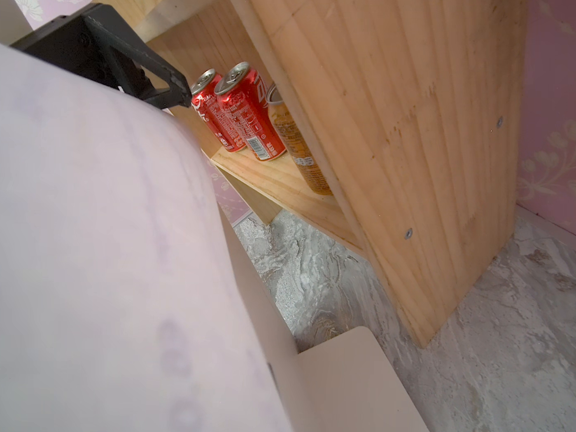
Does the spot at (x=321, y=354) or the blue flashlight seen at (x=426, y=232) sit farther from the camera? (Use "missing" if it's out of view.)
missing

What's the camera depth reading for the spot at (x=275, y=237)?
about 633 millimeters

